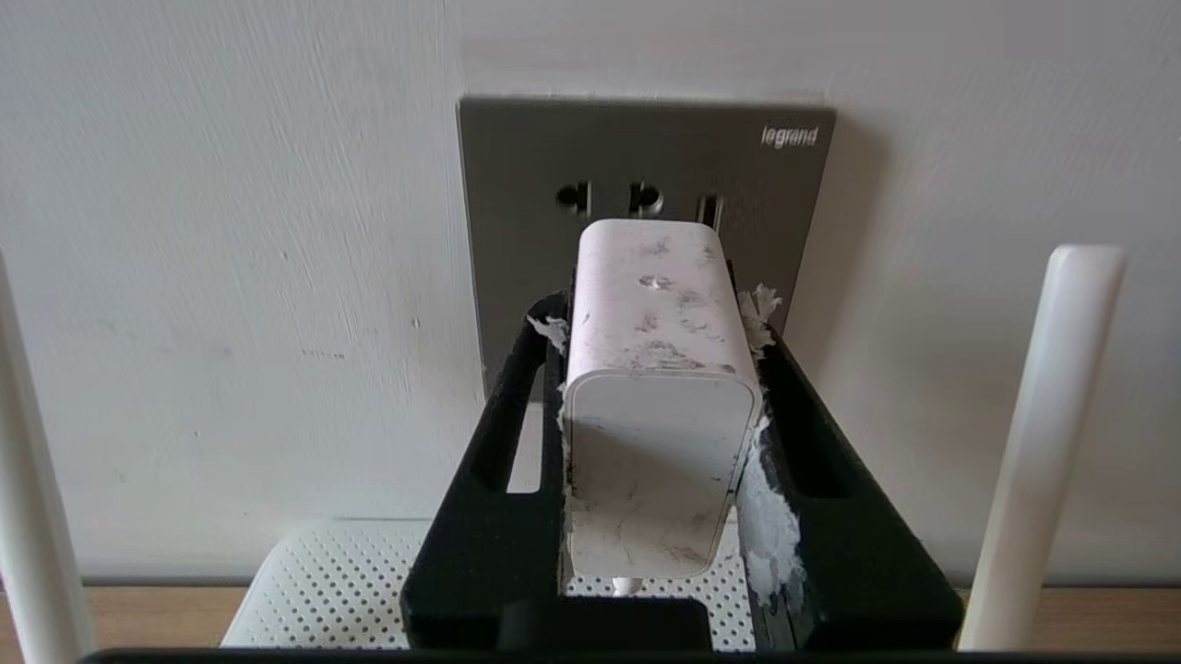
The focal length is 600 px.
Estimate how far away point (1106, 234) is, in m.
0.16
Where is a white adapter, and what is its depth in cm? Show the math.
Location: (661, 396)
Opposite edges: (563, 394), (761, 408)
Apparent size = √((761 - 563)² + (408 - 394)²) = 198 px
True size ≈ 2.9 cm
Distance from the camera = focal length · true size / apparent size = 600 · 2.9 / 198 = 8.8 cm
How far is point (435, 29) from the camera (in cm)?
13.4
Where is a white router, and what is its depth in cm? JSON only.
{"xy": [322, 591], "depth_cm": 19.5}
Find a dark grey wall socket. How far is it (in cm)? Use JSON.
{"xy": [518, 183], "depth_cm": 14.3}
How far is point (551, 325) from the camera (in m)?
0.11
